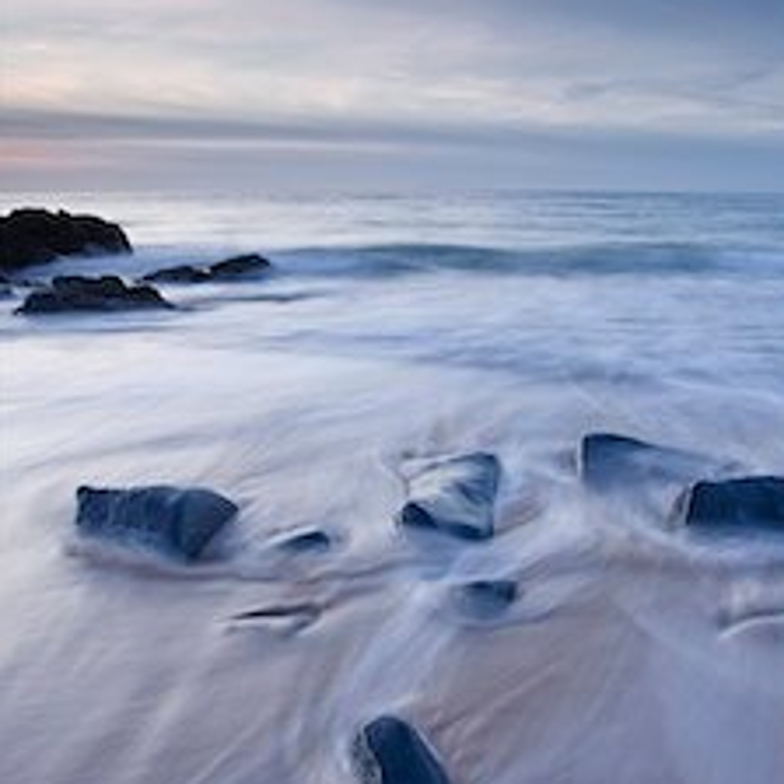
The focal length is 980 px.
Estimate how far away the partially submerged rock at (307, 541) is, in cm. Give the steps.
Endpoints: (276, 542), (332, 539)
Physical span ≈ 19.2 cm
Span in pixels = √((332 − 276)² + (542 − 539)²) = 56 px
Depth = focal length × physical span ÷ span in pixels = 980 × 19.2 ÷ 56 = 336.0 cm
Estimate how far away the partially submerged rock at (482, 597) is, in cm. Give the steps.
Endpoints: (455, 598), (518, 589)
Physical span ≈ 18.9 cm
Span in pixels = √((518 − 455)² + (598 − 589)²) = 64 px
Depth = focal length × physical span ÷ span in pixels = 980 × 18.9 ÷ 64 = 289.4 cm
